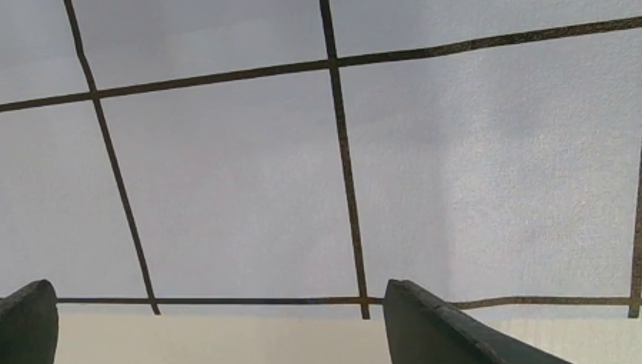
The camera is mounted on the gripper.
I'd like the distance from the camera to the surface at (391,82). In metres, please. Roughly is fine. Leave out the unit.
0.19
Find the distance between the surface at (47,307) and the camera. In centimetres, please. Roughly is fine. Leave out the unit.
13
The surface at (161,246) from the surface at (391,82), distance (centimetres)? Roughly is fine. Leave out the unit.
10
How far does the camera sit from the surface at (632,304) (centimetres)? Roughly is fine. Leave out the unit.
20
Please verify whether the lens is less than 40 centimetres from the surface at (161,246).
yes
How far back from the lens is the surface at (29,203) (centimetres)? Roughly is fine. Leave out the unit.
23
